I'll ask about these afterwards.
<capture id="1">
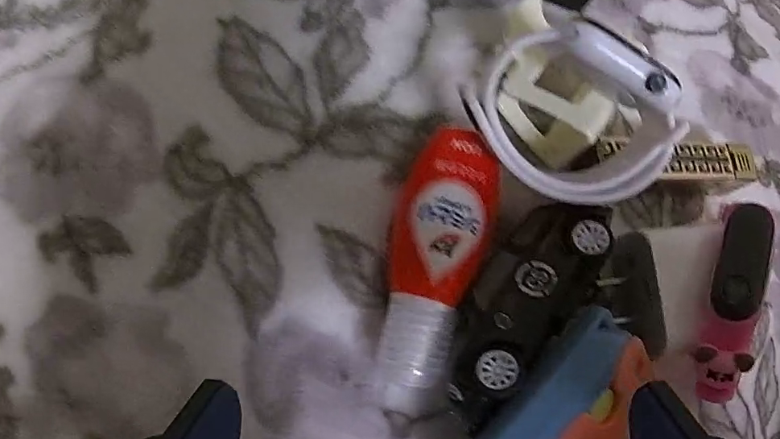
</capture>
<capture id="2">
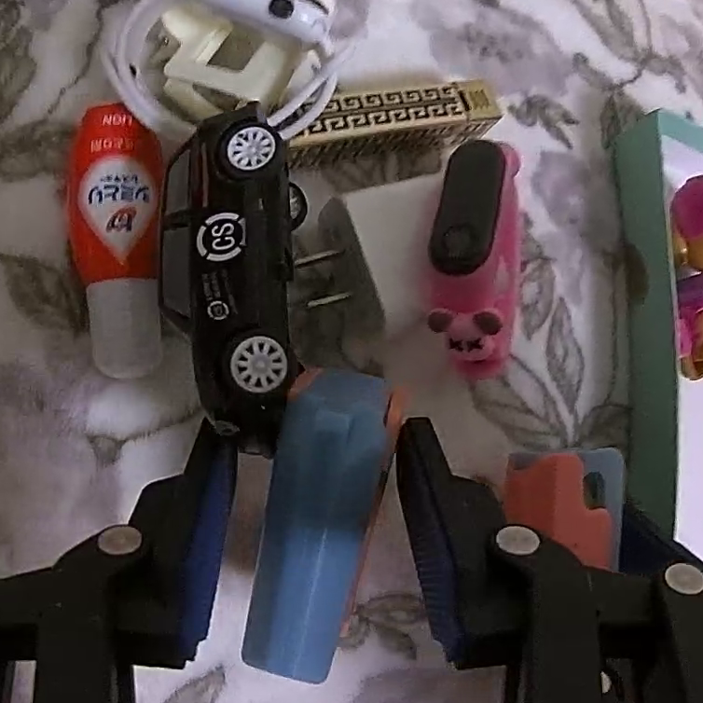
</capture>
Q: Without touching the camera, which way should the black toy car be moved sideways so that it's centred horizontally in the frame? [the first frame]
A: Left.
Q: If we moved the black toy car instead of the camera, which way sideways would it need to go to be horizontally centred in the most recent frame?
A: Right.
